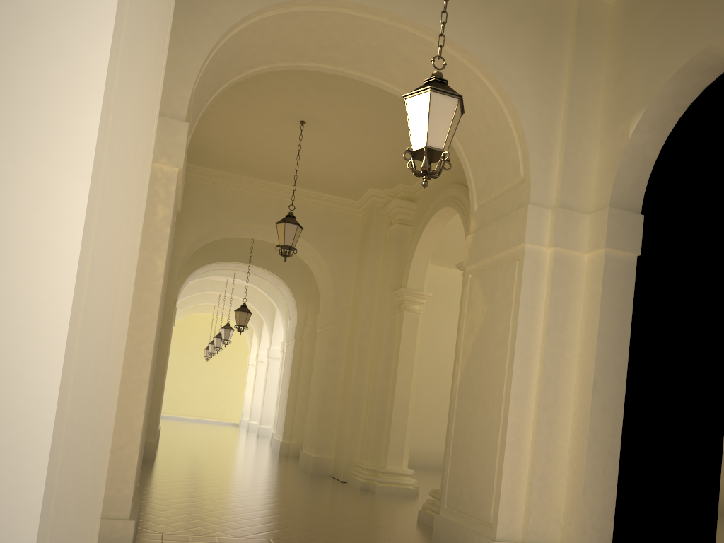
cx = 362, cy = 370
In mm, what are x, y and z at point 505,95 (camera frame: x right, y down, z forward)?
(1548, -2961, 6662)

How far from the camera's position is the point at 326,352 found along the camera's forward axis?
14860mm

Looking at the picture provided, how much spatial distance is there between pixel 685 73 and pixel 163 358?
11.0 m

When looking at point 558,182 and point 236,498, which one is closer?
point 558,182

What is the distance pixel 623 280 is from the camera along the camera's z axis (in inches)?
256

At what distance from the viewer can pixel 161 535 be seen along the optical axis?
6725 millimetres

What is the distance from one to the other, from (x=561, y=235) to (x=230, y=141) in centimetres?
797

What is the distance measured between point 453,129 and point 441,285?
16058 mm

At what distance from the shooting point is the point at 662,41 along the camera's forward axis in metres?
6.04

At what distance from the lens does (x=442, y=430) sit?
2042cm

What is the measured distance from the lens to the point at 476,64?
6628 mm

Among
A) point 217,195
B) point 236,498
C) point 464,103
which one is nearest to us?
point 464,103

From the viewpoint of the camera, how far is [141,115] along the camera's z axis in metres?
1.92

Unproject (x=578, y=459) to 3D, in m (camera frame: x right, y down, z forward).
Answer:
(2.25, 0.93, 6.42)

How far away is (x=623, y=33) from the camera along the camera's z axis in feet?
21.8

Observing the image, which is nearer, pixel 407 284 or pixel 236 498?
pixel 236 498

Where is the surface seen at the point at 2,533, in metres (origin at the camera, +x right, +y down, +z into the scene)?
(-0.66, 0.30, 1.13)

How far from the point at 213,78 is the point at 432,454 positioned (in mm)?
15466

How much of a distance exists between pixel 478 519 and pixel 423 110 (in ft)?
14.3

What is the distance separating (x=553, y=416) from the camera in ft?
21.5

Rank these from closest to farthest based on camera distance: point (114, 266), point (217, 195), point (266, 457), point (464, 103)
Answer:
1. point (114, 266)
2. point (464, 103)
3. point (217, 195)
4. point (266, 457)

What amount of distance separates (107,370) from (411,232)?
12.0 meters

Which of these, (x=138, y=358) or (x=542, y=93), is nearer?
(x=138, y=358)
